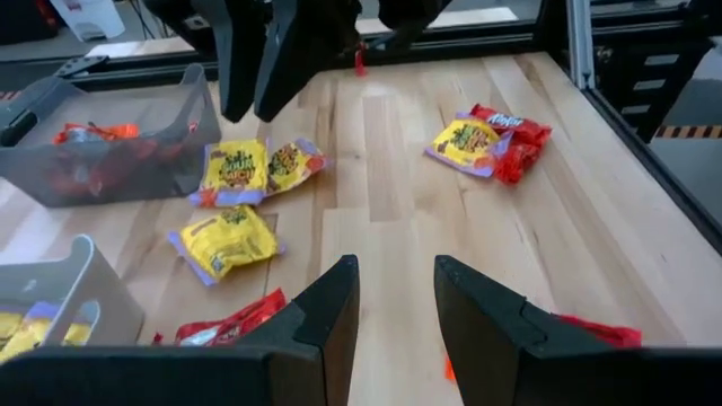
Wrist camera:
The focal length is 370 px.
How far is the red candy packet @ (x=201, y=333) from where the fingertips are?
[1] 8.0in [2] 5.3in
[1] 8.0in
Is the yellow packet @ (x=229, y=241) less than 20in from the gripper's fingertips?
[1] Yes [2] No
[1] Yes
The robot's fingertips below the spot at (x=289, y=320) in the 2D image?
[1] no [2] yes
[1] no
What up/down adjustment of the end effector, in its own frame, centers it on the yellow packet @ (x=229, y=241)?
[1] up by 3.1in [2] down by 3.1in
[2] down by 3.1in
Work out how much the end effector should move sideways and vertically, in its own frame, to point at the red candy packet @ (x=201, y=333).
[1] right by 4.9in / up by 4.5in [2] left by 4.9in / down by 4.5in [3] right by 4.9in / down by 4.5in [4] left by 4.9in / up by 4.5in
[2] left by 4.9in / down by 4.5in
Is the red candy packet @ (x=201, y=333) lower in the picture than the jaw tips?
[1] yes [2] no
[1] yes
